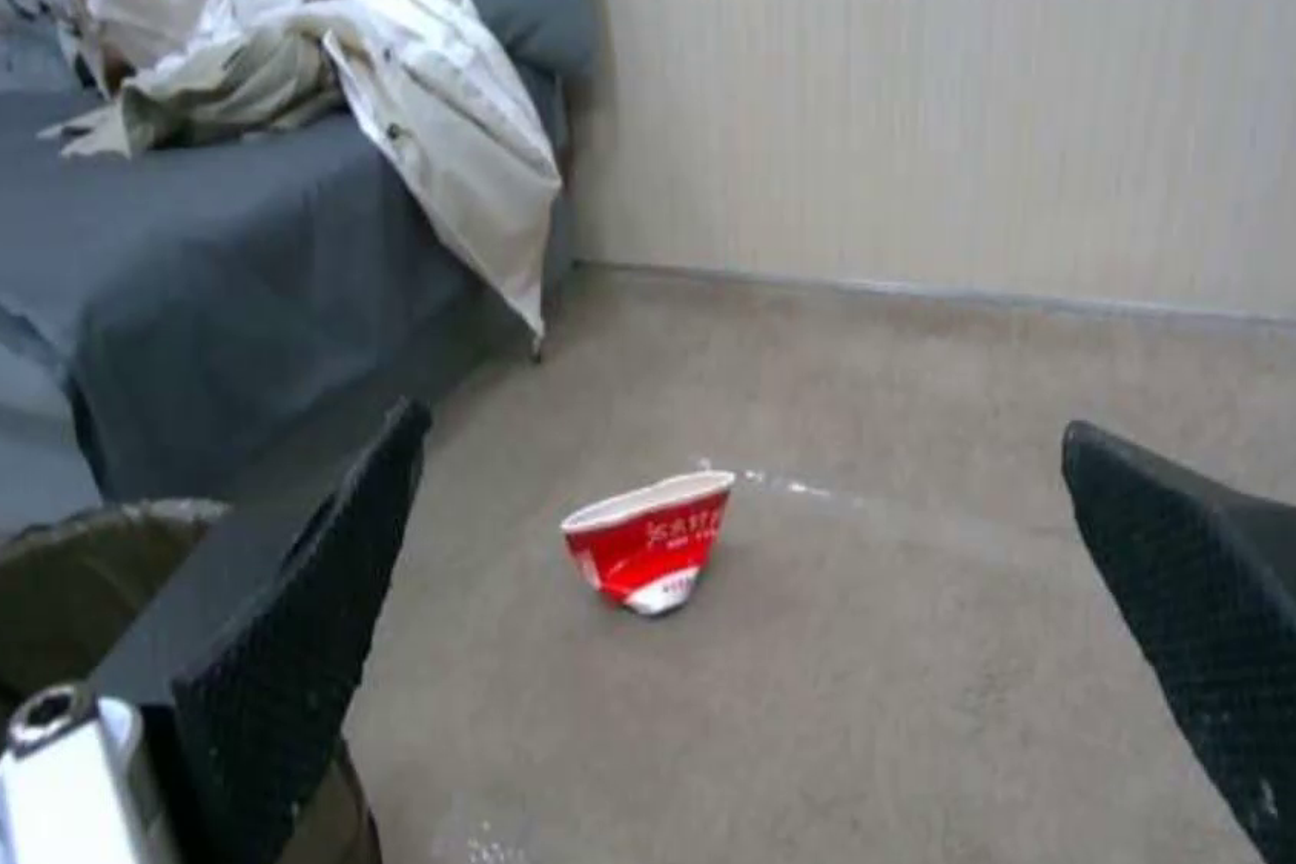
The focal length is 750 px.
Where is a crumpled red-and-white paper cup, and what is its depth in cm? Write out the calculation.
Pixel: (650, 537)
Endpoints: (581, 573), (720, 527)
Size in pixels = √((720 − 581)² + (573 − 527)²) = 146 px
Real size ≈ 13.3 cm
Distance = focal length × real size ÷ size in pixels = 750 × 13.3 ÷ 146 = 68.3 cm
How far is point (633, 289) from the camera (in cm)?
121.3
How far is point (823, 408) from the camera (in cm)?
91.0
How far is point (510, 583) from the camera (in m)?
0.739
